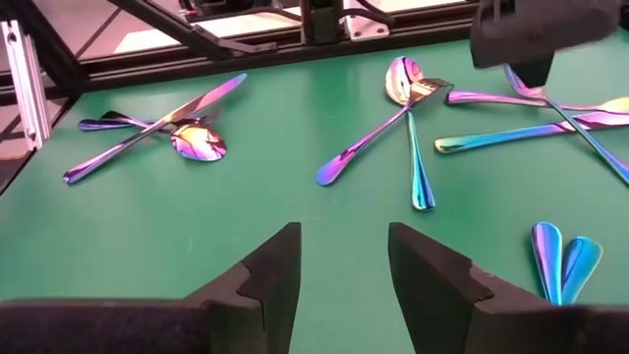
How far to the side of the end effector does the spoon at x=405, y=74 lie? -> 8.8 cm to the right
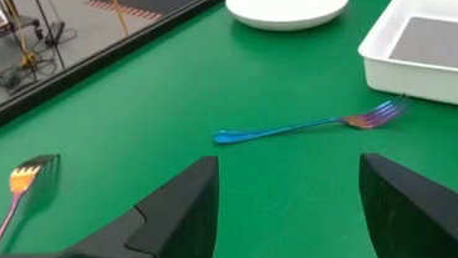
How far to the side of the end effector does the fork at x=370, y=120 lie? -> 11.3 cm to the right
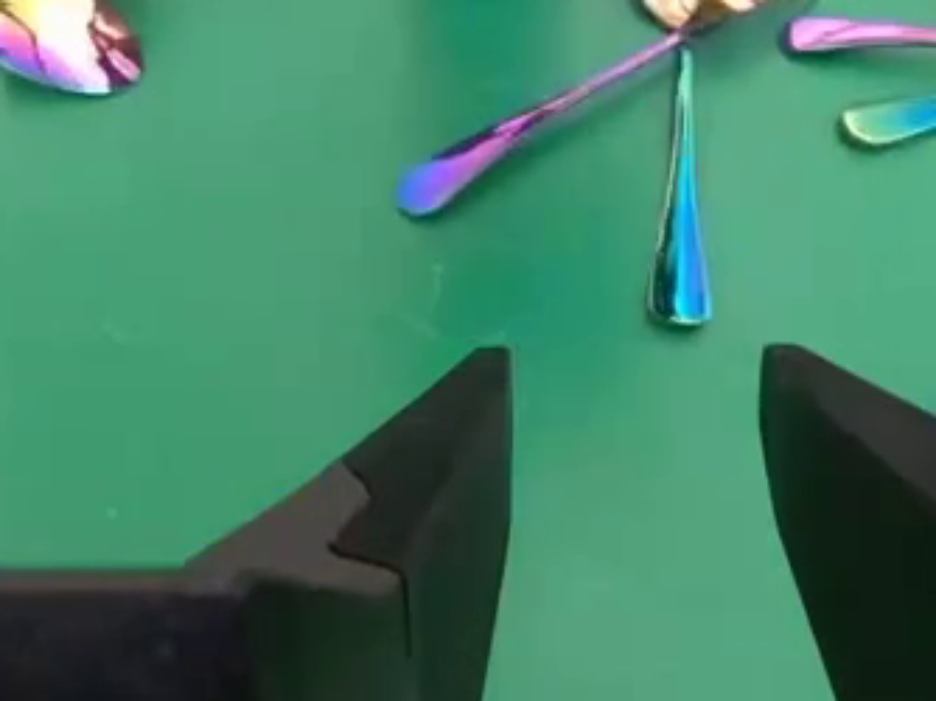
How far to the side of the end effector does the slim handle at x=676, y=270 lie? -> 2.9 cm to the right
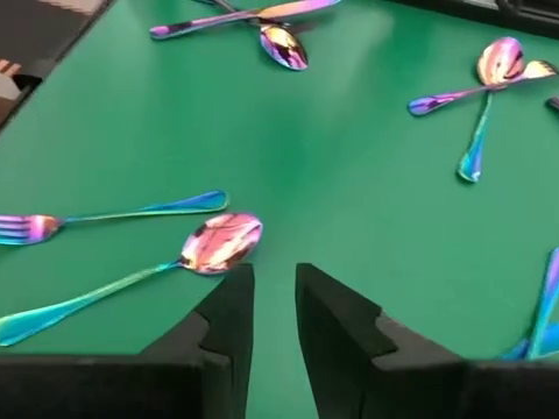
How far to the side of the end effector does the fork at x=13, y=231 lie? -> 18.1 cm to the left
